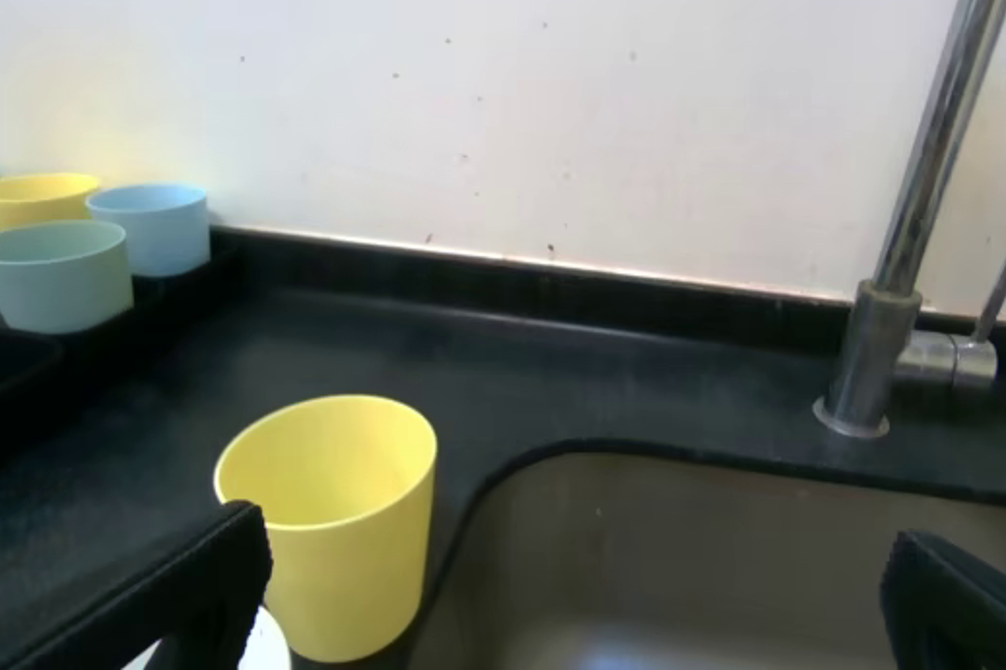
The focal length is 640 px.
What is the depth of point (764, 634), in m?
0.36
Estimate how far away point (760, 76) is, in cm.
43.1
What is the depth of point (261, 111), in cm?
49.0
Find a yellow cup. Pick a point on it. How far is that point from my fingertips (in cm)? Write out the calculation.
Where the fingertips would meet: pixel (577, 522), depth ≈ 9.9 cm
Yellow cup: pixel (331, 463), depth ≈ 27.3 cm
Ahead = object depth - fingertip depth = 27.3 - 9.9 = 17.4 cm
Right of the fingertips ≈ -10.5 cm
Down from the fingertips ≈ 2.8 cm
Straight-line distance = sqrt(ahead^2 + right^2 + down^2) = sqrt(17.4^2 + (-10.5)^2 + 2.8^2) = 20.5 cm
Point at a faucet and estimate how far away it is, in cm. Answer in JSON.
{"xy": [892, 352], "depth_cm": 38.4}
